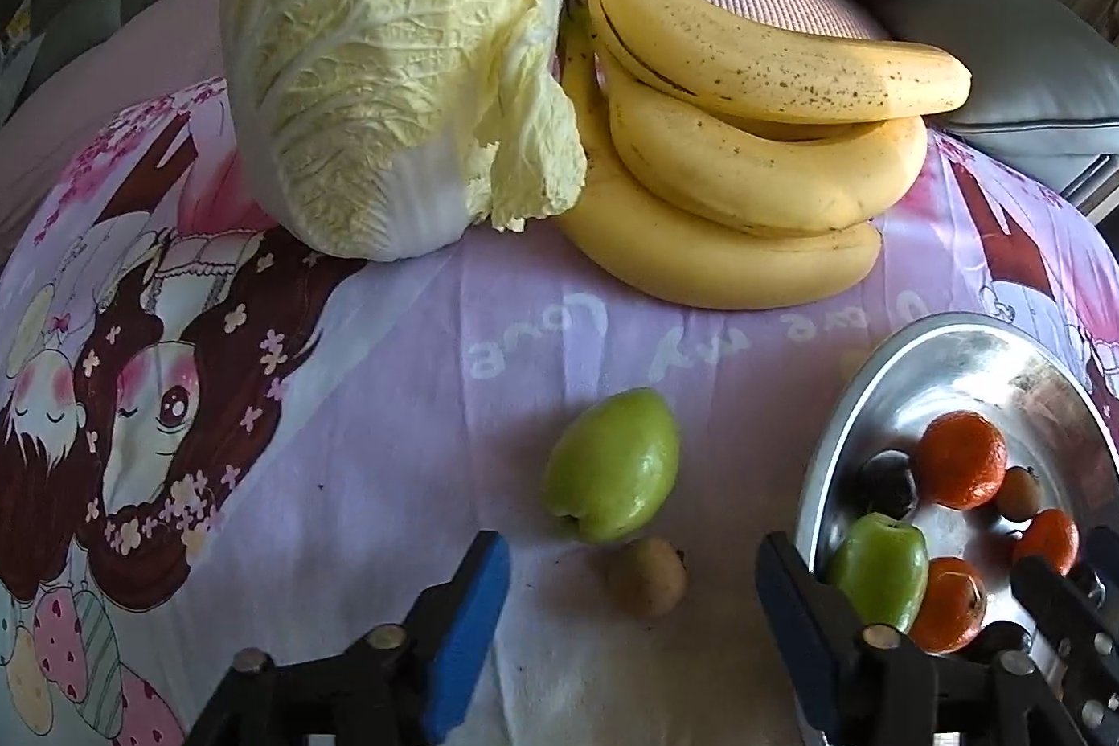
Would turning the camera to the right make the orange at (x=960, y=459) drift toward the edge of the frame?
Answer:
No.
Would tapping the cartoon-print cloth at (x=250, y=437) from the left move it closer to the middle of the image?
Answer:
Yes.
Which side edge of the image is the orange at (x=960, y=459) not nearer to than the green fruit at (x=612, y=466), right or left?
Answer:
Left.
